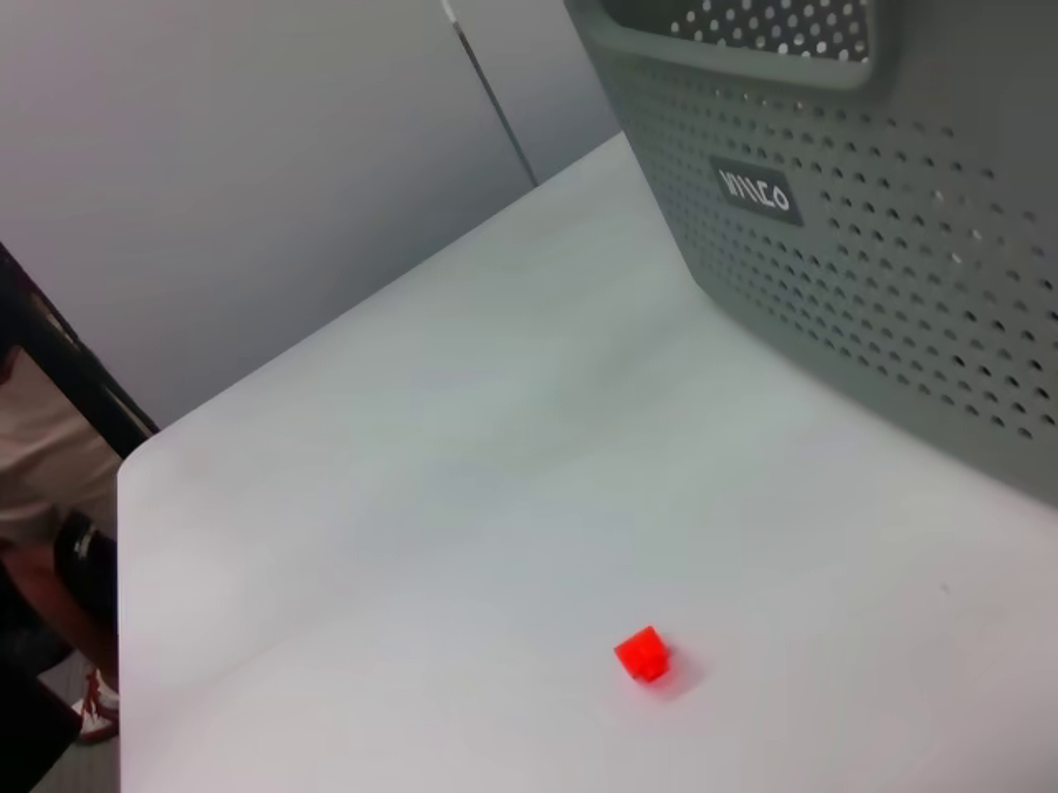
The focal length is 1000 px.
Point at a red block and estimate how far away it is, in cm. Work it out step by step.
Location: (645, 653)
Endpoints: (632, 637), (658, 676)
Apparent span = √((658 - 632)² + (676 - 637)²) = 47 px
Physical span ≈ 1.6 cm
Distance = focal length × physical span / apparent span = 1000 × 1.6 / 47 = 34.0 cm
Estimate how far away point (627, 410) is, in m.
0.48
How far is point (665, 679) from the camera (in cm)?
34.5
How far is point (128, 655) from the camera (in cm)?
52.3
